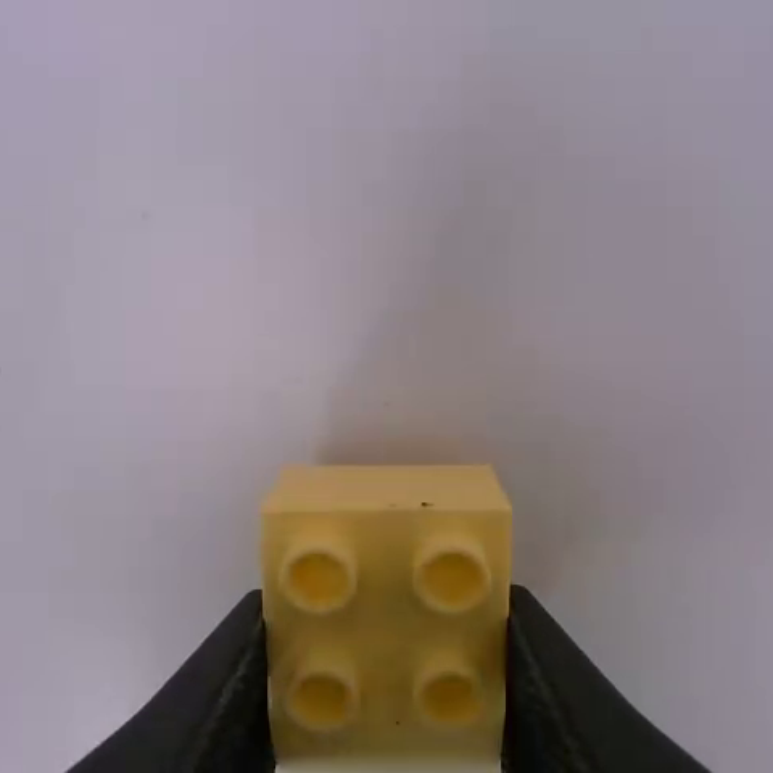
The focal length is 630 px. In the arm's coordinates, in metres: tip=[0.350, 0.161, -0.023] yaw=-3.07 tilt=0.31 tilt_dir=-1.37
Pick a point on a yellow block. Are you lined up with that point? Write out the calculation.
Yellow block: at (387, 646)
Going straight down, the gripper lands at: (389, 625)
Offset right in the picture ≈ -0.001 m
Offset up in the picture ≈ 0.005 m, after correcting for the viewing angle (in raw pixels, the point is below the landing spot)
Picture right, in the arm's axes = (cos(yaw), sin(yaw)) = (cos(-3.07), sin(-3.07)) = (-0.997, -0.072)
Picture up, in the arm's axes = (-sin(yaw), cos(yaw)) = (0.072, -0.997)
Move = offset right · picture right + offset up · picture up = -0.001 · (-0.997, -0.072) + 0.005 · (0.072, -0.997) = (0.001, -0.005) m
New position = tip + move = (0.350, 0.161) + (0.001, -0.005) = (0.351, 0.156) m
Length of the move = √(0.001² + (-0.005)²) = 0.005 m
Lined up (within 0.02 m)? 0.005 < 0.02, so yes
